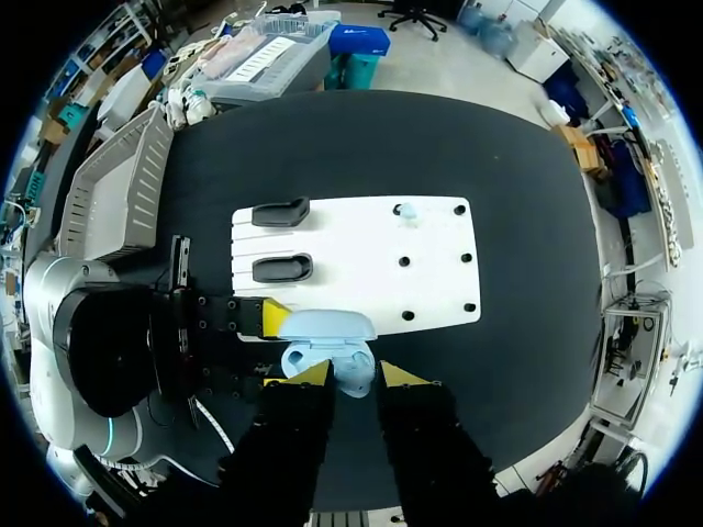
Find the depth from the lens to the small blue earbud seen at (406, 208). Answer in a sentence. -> The small blue earbud seen at (406, 208) sits about 228 mm away.
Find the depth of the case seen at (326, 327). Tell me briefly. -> The case seen at (326, 327) sits about 104 mm away.
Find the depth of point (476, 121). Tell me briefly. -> Point (476, 121) sits about 285 mm away.
